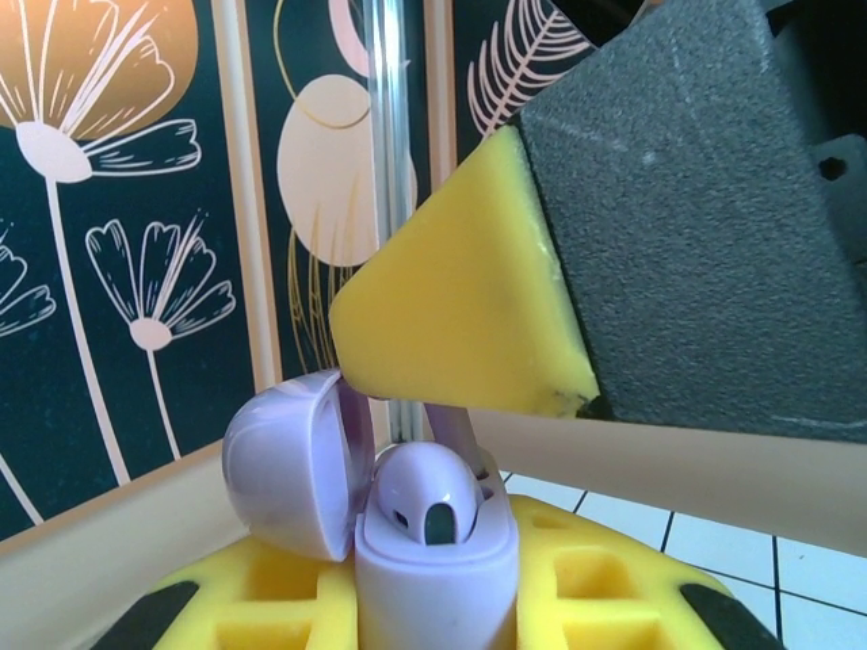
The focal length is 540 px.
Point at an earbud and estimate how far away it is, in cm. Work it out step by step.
Pixel: (426, 488)
Edges: (377, 474), (476, 511)
Size in the image = sqrt((476 - 377)^2 + (511 - 474)^2) = 106 px
Real size: about 1.4 cm
Distance = focal length * real size / size in the image = 540 * 1.4 / 106 = 7.1 cm
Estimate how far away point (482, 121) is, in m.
0.715
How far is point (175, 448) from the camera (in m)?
0.543
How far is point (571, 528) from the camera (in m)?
0.076
